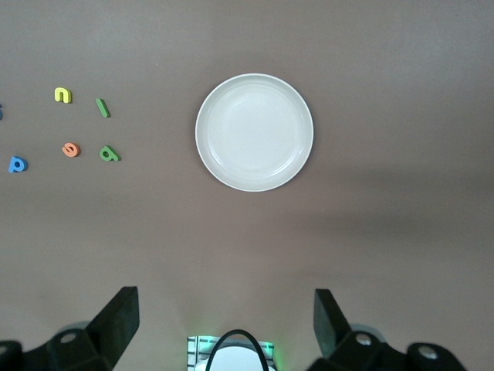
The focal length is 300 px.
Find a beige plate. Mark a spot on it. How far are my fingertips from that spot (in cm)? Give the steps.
Where the fingertips would meet: pixel (229, 295), depth ≈ 16.4 cm
Beige plate: pixel (254, 131), depth ≈ 51.8 cm
Forward = object depth - fingertip depth = 51.8 - 16.4 = 35.4 cm
Right of the fingertips ≈ 2.0 cm
Down from the fingertips ≈ -15.6 cm
Straight-line distance = √(forward² + right² + down²) = √(35.4² + 2.0² + (-15.6)²) = 38.7 cm
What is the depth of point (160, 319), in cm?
64.4
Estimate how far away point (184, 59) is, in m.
0.488
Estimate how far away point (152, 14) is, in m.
0.469
